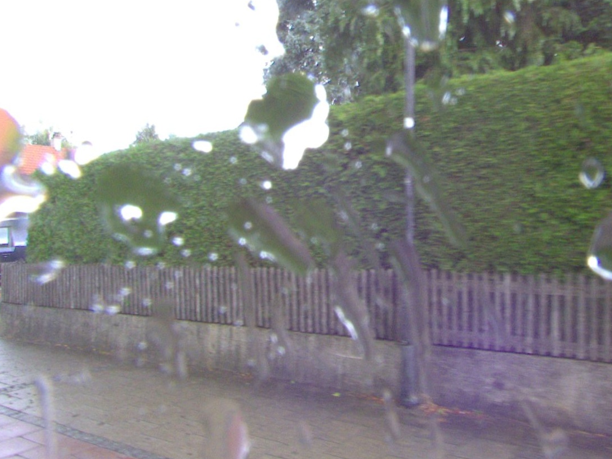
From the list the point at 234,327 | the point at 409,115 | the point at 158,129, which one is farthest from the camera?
the point at 158,129

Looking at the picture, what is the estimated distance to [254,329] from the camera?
5608mm

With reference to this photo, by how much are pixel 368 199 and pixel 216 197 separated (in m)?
1.95

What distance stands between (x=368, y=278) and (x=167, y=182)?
2973mm

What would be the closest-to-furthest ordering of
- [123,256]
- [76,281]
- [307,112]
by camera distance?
[307,112], [123,256], [76,281]

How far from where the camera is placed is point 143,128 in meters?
67.1

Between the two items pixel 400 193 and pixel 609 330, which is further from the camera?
pixel 400 193

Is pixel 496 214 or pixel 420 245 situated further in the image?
pixel 420 245

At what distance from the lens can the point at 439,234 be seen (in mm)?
4249

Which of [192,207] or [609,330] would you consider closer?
[609,330]

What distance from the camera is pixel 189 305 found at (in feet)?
20.8

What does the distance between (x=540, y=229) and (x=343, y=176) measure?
186 centimetres

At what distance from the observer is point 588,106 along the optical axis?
3.51 m

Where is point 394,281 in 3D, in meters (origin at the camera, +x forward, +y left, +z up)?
(4.56, -0.75, -0.42)

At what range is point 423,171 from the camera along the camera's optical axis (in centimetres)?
434

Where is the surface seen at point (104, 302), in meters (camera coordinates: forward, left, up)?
(7.42, 2.52, -0.90)

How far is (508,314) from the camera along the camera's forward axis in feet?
12.8

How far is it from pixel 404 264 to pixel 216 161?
8.33ft

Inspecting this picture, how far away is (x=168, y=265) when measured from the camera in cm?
662

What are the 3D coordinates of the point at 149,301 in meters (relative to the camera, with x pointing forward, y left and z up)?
(6.82, 1.82, -0.83)

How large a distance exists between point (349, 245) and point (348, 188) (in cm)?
49

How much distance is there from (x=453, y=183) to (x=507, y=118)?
63 cm

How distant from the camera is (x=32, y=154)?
126 feet
